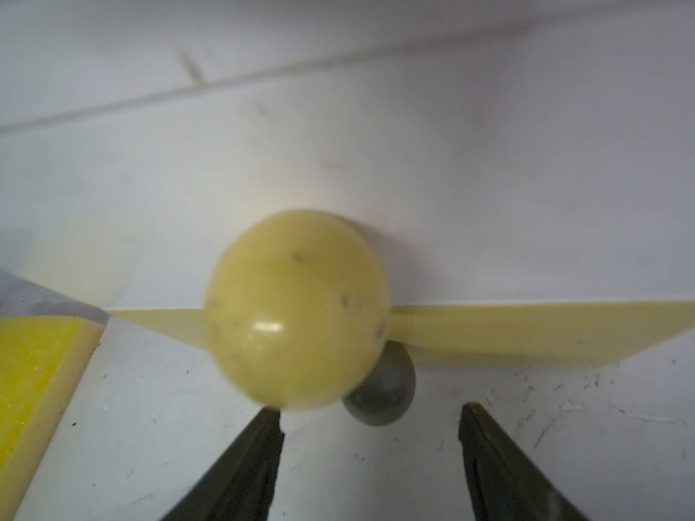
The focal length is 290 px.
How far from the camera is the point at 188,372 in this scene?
175 millimetres

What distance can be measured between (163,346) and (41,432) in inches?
2.72

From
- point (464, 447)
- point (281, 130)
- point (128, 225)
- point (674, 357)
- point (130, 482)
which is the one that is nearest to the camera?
point (281, 130)

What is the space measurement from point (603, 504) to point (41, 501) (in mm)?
258

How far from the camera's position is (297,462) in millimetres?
138

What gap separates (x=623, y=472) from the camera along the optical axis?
10.4 cm

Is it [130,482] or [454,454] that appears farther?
[130,482]

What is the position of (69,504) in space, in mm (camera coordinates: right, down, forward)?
(-138, 113, 159)

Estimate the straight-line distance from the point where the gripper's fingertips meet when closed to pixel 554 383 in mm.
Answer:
87

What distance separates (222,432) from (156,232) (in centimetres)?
13.1

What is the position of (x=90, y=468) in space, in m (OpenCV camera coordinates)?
(-0.133, 0.101, 0.165)

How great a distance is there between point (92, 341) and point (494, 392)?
23.9cm

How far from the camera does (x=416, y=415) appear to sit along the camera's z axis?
132 millimetres

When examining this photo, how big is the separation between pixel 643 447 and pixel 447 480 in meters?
0.076

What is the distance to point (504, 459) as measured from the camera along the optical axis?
67 mm

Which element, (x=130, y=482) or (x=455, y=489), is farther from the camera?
(x=130, y=482)

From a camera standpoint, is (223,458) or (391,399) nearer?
(223,458)

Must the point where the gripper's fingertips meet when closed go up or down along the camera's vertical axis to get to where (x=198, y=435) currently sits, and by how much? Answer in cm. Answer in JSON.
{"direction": "down", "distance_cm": 3.4}

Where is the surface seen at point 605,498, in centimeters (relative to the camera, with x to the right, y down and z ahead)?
(9.6, 8.2, 10.3)

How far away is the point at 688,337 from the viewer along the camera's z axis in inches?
4.58

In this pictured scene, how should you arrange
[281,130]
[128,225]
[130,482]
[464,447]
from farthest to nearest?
[130,482] → [464,447] → [128,225] → [281,130]

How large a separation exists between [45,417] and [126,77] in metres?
0.225

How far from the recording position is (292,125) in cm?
3.5

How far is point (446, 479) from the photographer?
0.119 m

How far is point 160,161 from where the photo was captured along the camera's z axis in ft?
0.143

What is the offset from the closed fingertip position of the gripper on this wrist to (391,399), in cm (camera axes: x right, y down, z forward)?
(0.8, -0.5, 0.2)

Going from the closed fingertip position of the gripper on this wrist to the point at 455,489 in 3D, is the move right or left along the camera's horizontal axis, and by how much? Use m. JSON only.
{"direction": "right", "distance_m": 0.036}
